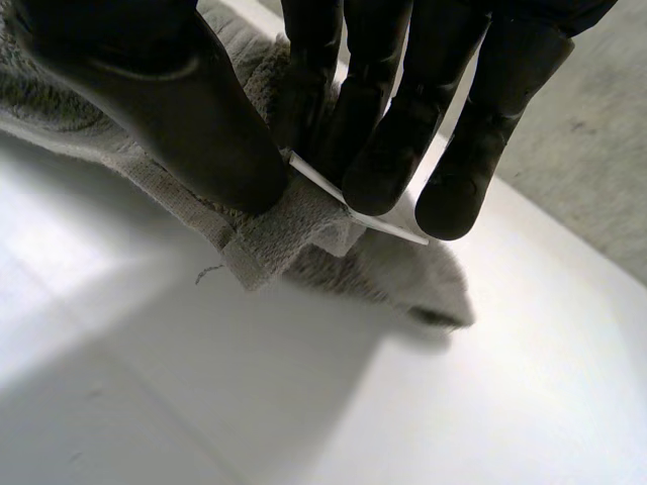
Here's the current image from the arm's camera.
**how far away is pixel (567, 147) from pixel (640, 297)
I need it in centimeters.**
I get 19.9 cm.

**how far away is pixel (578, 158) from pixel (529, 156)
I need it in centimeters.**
I get 5.7 cm.

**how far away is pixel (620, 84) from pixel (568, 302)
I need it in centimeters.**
I get 32.0 cm.

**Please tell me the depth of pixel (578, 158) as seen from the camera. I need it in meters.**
The depth is 0.505 m.

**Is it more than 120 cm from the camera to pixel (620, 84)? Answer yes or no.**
no

